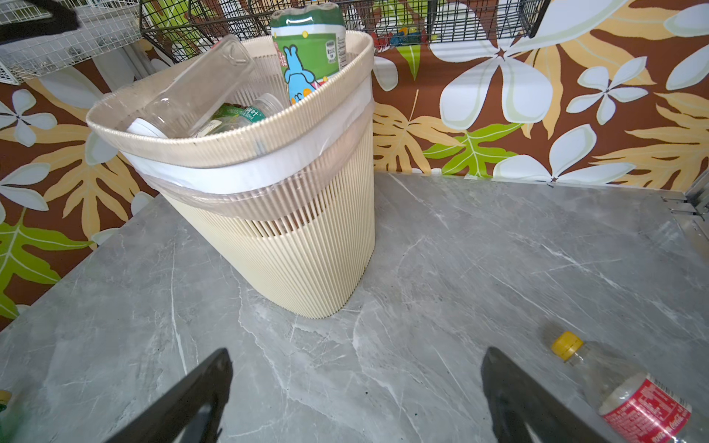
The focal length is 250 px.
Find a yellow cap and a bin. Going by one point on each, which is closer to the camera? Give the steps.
Yellow cap: at (567, 343), depth ≈ 28.0 cm
Bin: at (271, 185), depth ≈ 19.1 cm
Comparison: 19.1 < 28.0
Closer to the camera: bin
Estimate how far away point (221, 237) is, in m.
0.270
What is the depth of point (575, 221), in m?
0.433
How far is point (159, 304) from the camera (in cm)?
44.6
